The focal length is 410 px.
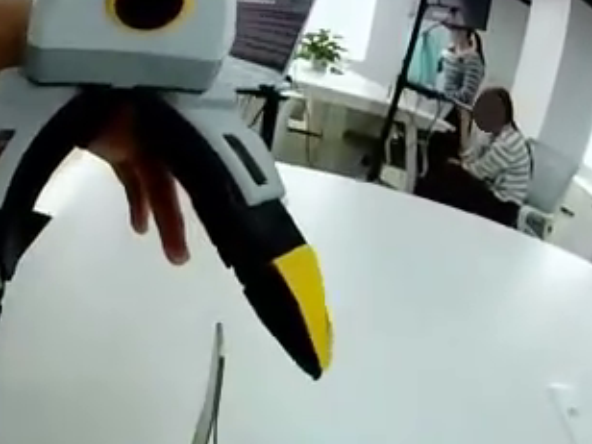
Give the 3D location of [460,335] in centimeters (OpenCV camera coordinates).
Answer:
(18.2, 11.0, 40.3)

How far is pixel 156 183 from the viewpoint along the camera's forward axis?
20.2 centimetres

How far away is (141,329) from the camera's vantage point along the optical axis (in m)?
0.290

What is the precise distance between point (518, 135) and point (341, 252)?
1.884 meters

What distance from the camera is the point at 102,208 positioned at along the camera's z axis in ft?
1.449

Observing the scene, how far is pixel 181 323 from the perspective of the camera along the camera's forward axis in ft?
1.010

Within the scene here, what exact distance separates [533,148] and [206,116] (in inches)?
94.30

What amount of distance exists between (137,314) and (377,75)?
4.097 meters

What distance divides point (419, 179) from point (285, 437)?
2.189 metres

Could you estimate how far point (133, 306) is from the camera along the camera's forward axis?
1.017 ft

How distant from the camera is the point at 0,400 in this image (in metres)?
0.193

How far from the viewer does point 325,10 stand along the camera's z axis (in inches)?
145.99

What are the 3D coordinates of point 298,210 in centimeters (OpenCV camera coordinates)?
(0.4, -1.6, 55.8)

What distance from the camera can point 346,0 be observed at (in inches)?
145.85

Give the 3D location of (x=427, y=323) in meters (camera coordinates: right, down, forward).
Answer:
(0.141, 0.099, 0.404)

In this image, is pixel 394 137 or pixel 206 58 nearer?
pixel 206 58

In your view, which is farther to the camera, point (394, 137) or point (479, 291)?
point (394, 137)

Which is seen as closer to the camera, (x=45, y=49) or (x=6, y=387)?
(x=45, y=49)

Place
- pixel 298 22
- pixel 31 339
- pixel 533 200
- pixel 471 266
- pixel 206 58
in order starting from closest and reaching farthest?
1. pixel 206 58
2. pixel 31 339
3. pixel 471 266
4. pixel 298 22
5. pixel 533 200

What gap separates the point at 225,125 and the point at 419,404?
26.3 centimetres

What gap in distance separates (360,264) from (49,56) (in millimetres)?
403

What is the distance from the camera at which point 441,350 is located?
0.370 m

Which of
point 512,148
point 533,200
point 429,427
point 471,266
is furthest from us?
point 533,200
